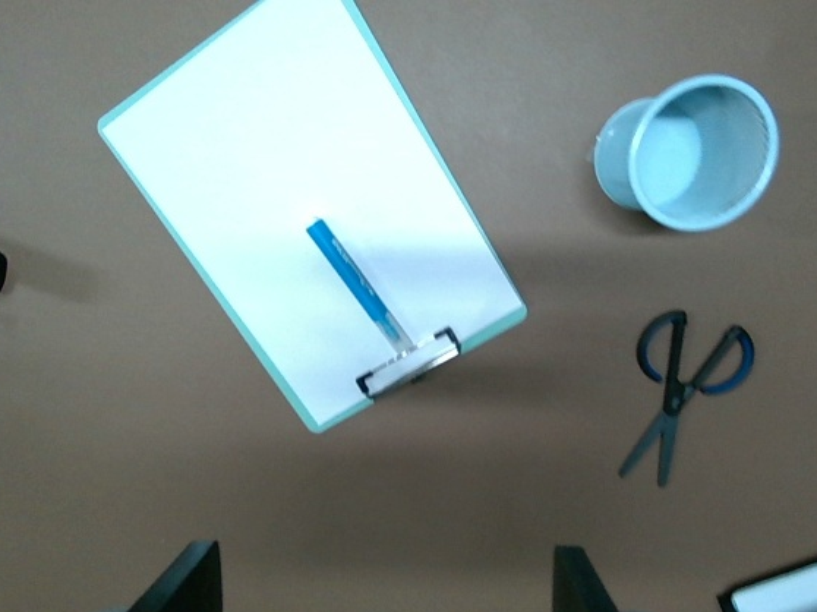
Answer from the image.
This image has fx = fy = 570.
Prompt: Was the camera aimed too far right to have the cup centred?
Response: No

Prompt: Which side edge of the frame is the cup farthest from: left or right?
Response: Left

